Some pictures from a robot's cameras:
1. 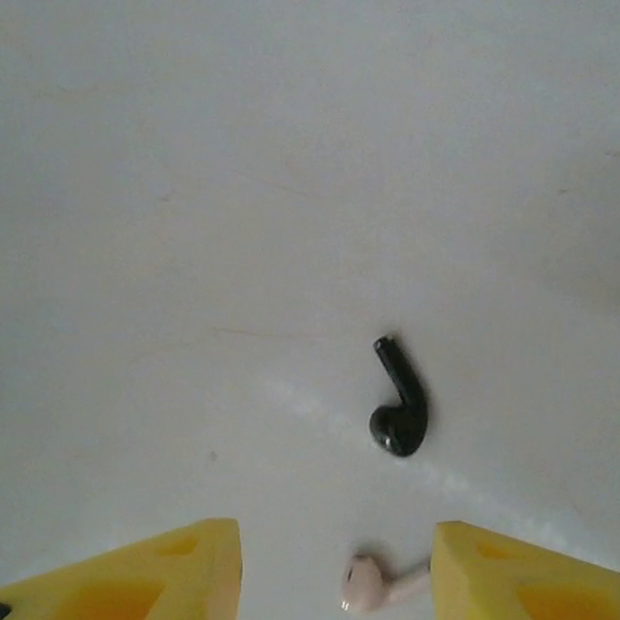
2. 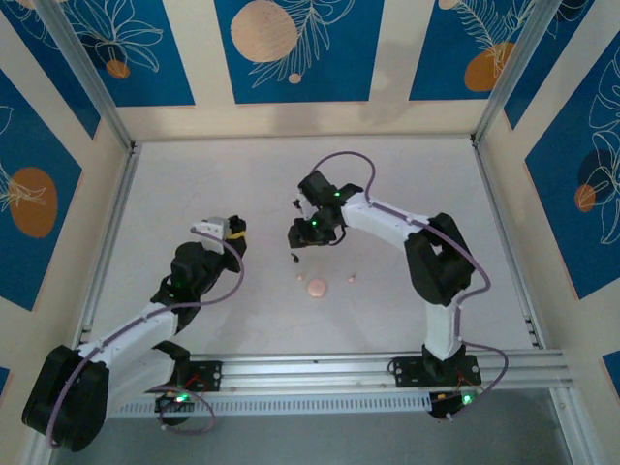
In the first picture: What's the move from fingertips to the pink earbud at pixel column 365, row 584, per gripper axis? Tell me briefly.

It's 0 inches right, 3 inches down and 2 inches forward.

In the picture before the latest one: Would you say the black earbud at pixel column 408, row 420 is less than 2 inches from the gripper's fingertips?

nope

